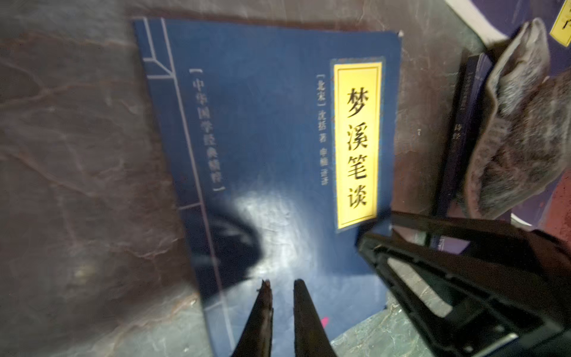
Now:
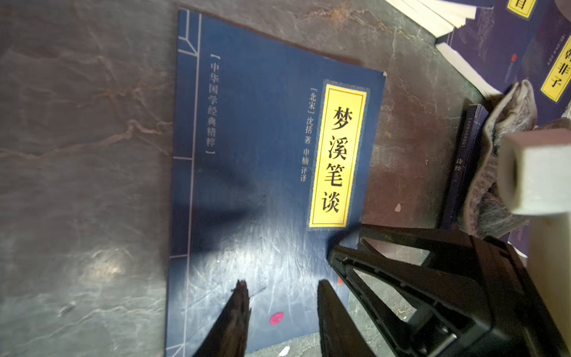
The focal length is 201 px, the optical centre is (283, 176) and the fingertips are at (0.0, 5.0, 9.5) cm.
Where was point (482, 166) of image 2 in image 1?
[485, 130]
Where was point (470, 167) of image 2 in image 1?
[470, 134]
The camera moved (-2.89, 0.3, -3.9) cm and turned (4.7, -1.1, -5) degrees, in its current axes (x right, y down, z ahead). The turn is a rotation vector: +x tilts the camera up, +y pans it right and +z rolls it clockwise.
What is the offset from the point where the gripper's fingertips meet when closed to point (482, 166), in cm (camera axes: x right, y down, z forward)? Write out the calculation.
Same point in image 1: (485, 130)
Lens distortion: small
Corrected for the turn = (485, 130) rotated by (-4.7, 1.1, 5) degrees = (493, 164)
Parallax in x = 493 - 482 = 11 px
Pixels from centre = 493 - 283 = 210 px
Depth = (focal length * move right - pixels from centre * move ahead) / parallax = (201 * (-2.89) - 210 * (-3.9)) / 11 = (-580.89 - (-819)) / 11 = 238.11 / 11 = 21.6 cm
Right of the camera = (x - centre x) * depth / focal length = (482 - 283) * 21.6 / 201 = 21.4 cm
Down from the camera = (y - centre y) * depth / focal length = (166 - 176) * 21.6 / 201 = -1.1 cm
From the fingertips = (right, down, depth) - fingertips = (21.4, -1.1, 21.6) - (0.0, 5.0, 9.5) = (21.4, -6.1, 12.1) cm
Between the fingers? no
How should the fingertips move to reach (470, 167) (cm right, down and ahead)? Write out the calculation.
Same point in image 1: (470, 134)
Lens distortion: small
Corrected for the turn = (470, 134) rotated by (-4.7, 1.1, 5) degrees = (478, 167)
Parallax in x = 478 - 470 = 8 px, too small to triangulate
Estimated depth: about 23.6 cm
Right of the camera: about 22.1 cm
Down from the camera: about -1.0 cm
From the fingertips = (right, down, depth) - fingertips = (22.1, -1.0, 23.6) - (0.0, 5.0, 9.5) = (22.1, -6.0, 14.1) cm
Between the fingers? no
